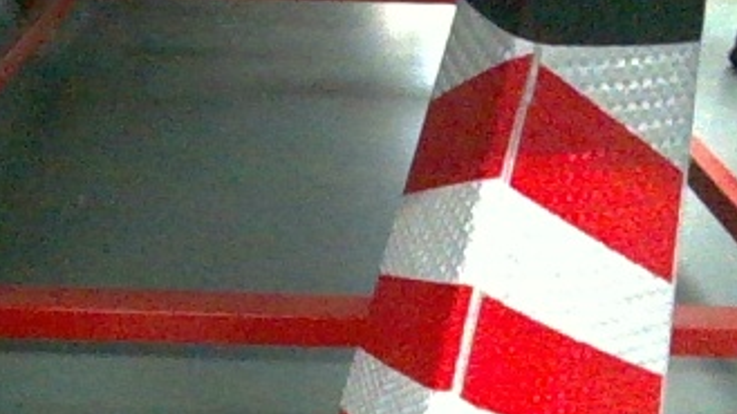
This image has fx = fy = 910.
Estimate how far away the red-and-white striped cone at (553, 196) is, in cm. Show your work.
Physical size ≈ 15.6 cm
Endpoints: (408, 182), (678, 209)
Size in the image = √((678 − 408)² + (209 − 182)²) = 271 px
Distance = focal length × physical size / size in the image = 910 × 15.6 / 271 = 52.4 cm
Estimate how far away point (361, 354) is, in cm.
65.6
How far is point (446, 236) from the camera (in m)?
0.519
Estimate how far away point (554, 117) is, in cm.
45.7
